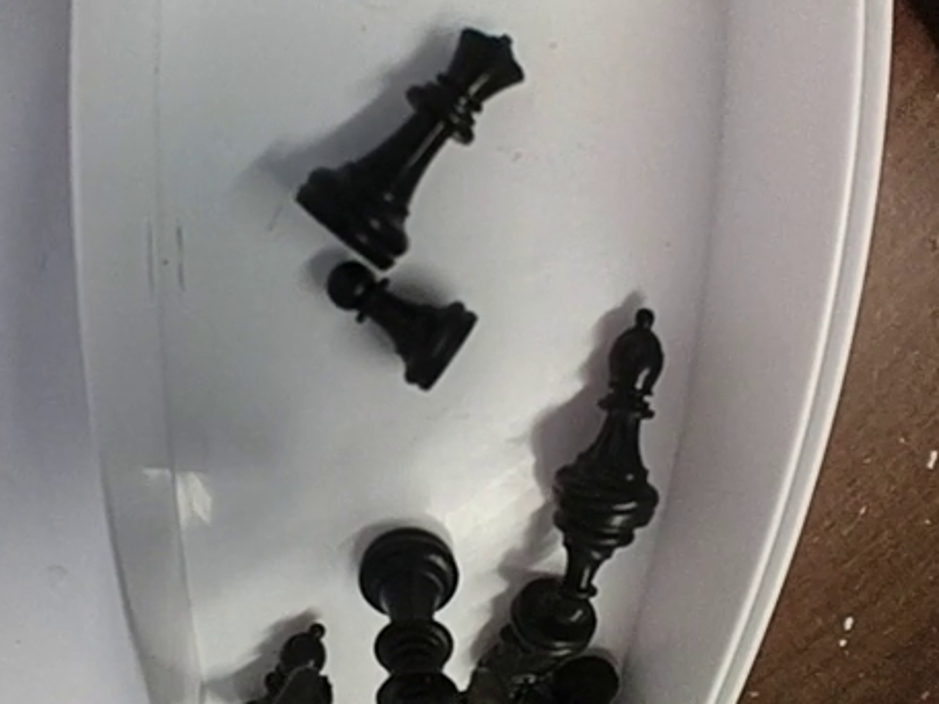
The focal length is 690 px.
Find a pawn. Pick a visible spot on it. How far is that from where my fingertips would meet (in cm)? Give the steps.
Where the fingertips would meet: pixel (394, 700), depth ≈ 9.3 cm
Pawn: pixel (425, 332), depth ≈ 10.9 cm
Ahead = object depth − fingertip depth = 10.9 − 9.3 = 1.6 cm
Right of the fingertips ≈ 0.5 cm
Down from the fingertips ≈ -5.4 cm
Distance = √(ahead² + right² + down²) = √(1.6² + 0.5² + (-5.4)²) = 5.7 cm
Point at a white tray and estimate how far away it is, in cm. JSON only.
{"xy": [54, 435], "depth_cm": 12.5}
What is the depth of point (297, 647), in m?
0.135
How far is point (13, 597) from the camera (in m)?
0.138
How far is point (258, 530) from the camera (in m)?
0.131
